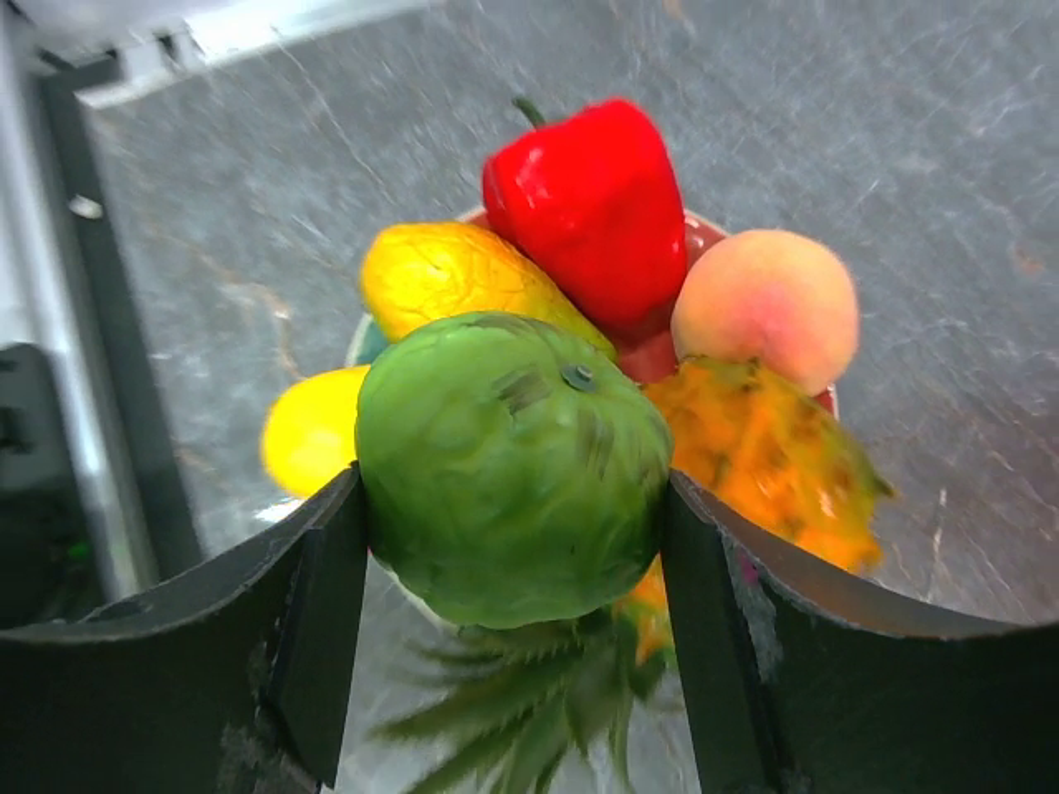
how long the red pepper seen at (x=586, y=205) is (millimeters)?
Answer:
103 millimeters
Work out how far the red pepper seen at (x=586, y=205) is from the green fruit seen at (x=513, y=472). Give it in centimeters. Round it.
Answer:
15 centimeters
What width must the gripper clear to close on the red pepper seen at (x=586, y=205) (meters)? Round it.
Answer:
0.06 meters
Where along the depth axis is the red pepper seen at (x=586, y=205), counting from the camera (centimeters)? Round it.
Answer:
24 centimeters
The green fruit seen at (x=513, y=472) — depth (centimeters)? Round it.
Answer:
12 centimeters
